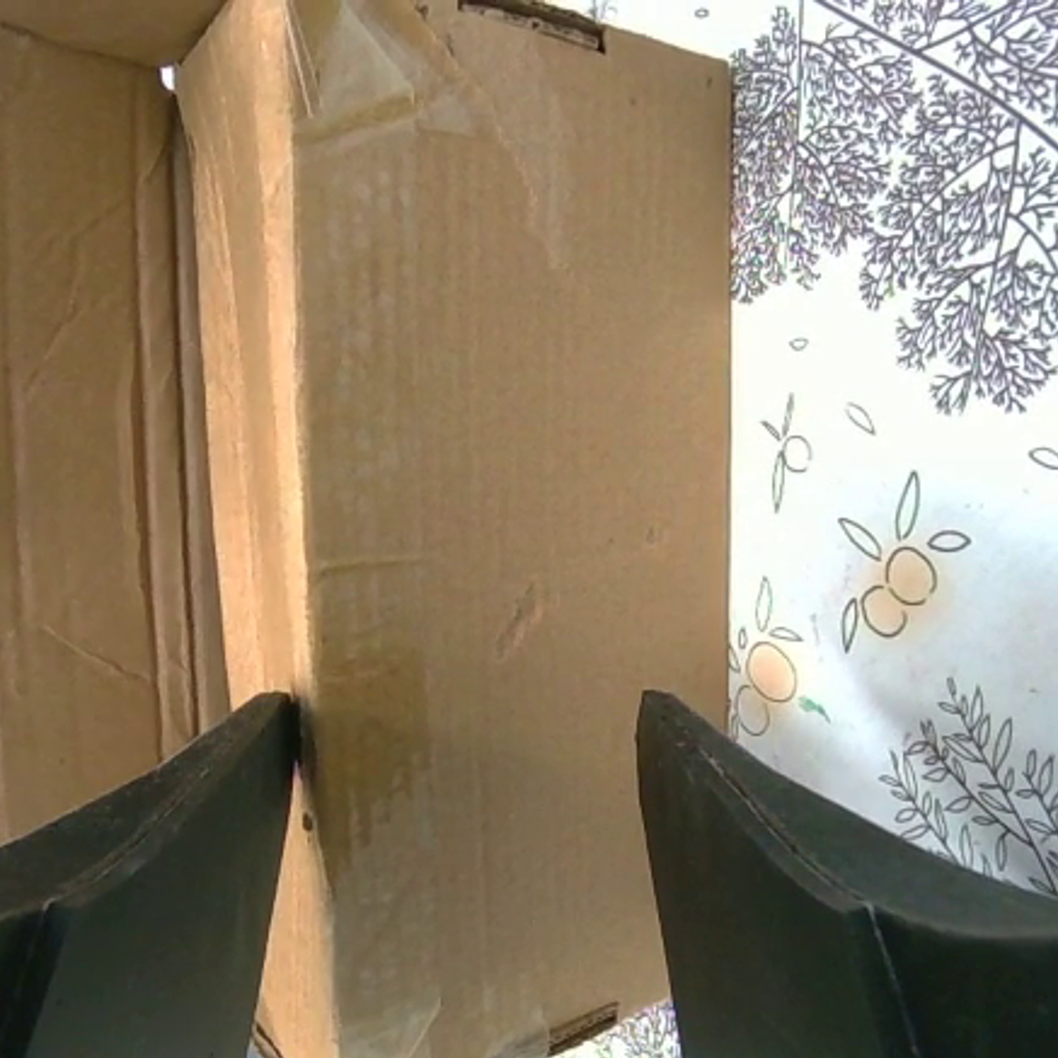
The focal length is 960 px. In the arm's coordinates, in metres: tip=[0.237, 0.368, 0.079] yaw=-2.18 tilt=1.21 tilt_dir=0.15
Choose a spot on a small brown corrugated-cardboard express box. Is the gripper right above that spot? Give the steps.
Small brown corrugated-cardboard express box: pixel (361, 328)
Spot straight below the gripper: (468, 714)
Error right in the image ≈ 0.000 m
Error up in the image ≈ 0.058 m
Image right, in the arm's axes = (cos(yaw), sin(yaw)) = (cos(-2.18), sin(-2.18)) = (-0.572, -0.820)
Image up, in the arm's axes = (-sin(yaw), cos(yaw)) = (0.820, -0.572)
Move = error right · image right + error up · image up = 0.000 · (-0.572, -0.820) + 0.058 · (0.820, -0.572) = (0.048, -0.033) m
Goal = tip + move = (0.237, 0.368) + (0.048, -0.033) = (0.285, 0.335) m
Length of the move = √(0.048² + (-0.033)²) = 0.058 m
Lined up (within 0.02 m)? 0.058 ≥ 0.02, so no
